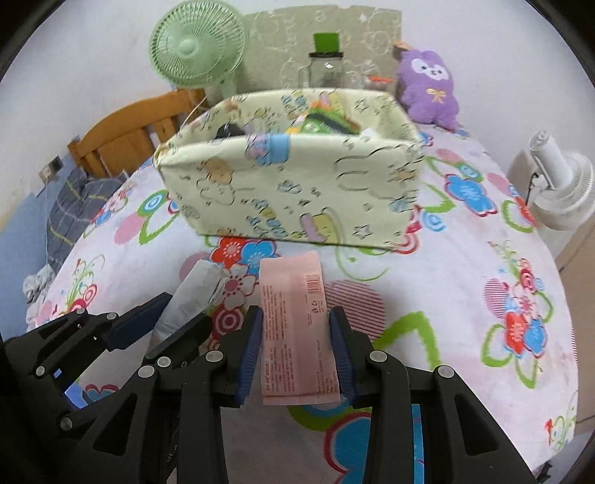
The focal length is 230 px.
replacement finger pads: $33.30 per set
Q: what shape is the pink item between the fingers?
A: flat rectangle
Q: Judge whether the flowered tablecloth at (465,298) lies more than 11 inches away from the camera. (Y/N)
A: N
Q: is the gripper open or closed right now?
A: open, around the packet
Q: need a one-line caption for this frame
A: A black robot gripper reaches for a pink packet on a floral-covered table, with a fabric bin and a green fan behind it.
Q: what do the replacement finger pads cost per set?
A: The replacement finger pads cost $33.30 per set.
